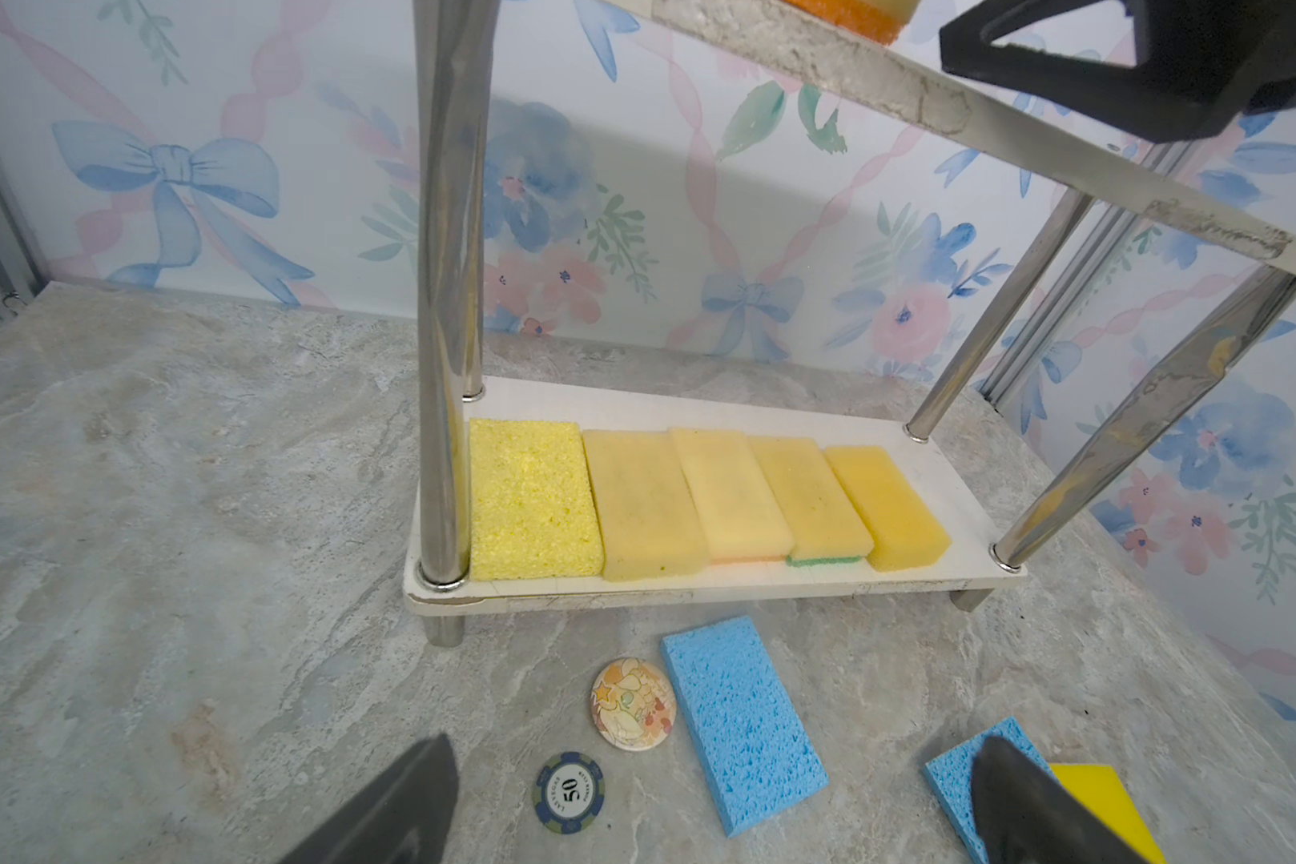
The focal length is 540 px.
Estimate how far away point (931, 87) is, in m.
0.183
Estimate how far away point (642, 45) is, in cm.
50.1
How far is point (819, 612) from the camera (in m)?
0.466
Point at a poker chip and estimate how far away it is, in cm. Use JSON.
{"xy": [569, 792], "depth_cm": 31.0}
